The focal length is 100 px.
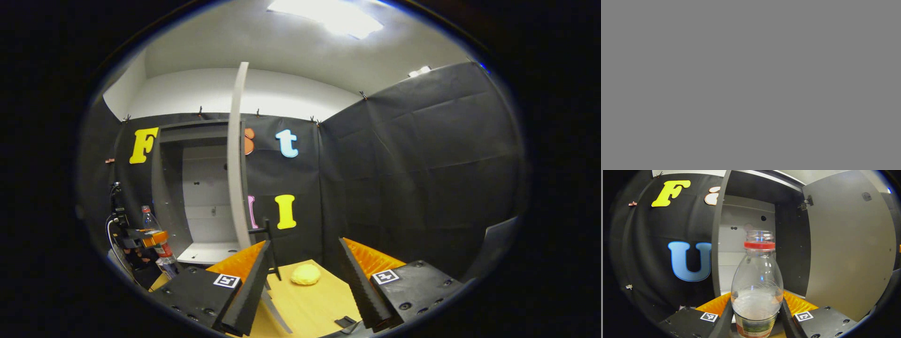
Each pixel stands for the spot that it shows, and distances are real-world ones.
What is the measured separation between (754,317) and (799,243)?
429mm

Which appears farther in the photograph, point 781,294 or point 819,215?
point 819,215

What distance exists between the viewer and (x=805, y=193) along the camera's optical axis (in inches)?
12.83

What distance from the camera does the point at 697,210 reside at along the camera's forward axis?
1.834 ft

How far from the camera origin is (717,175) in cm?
57.2

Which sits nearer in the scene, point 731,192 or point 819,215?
point 819,215

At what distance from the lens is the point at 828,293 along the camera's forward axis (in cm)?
26.3

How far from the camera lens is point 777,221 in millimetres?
586

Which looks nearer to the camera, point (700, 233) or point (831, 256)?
point (831, 256)

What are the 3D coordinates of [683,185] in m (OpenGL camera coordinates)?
(-0.569, 0.601, -0.462)

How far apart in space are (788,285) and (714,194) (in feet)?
2.885

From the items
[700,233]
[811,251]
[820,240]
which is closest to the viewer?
[820,240]

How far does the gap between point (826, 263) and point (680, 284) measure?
82.6 centimetres

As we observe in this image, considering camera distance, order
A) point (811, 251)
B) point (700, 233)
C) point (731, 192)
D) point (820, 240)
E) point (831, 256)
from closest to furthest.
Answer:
1. point (831, 256)
2. point (820, 240)
3. point (811, 251)
4. point (731, 192)
5. point (700, 233)

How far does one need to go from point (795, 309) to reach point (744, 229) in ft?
1.671

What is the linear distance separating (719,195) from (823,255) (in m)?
0.405

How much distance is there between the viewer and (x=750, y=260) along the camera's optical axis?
0.320ft

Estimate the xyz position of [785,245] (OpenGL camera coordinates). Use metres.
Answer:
(0.189, 0.050, -0.525)

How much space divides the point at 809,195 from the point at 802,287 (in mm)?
484

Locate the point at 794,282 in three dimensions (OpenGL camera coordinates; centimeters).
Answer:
(21.9, -17.0, -46.1)

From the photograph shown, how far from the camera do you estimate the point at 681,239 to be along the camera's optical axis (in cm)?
52.8

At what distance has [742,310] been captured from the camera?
3.67 inches

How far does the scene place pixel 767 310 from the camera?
0.294 ft
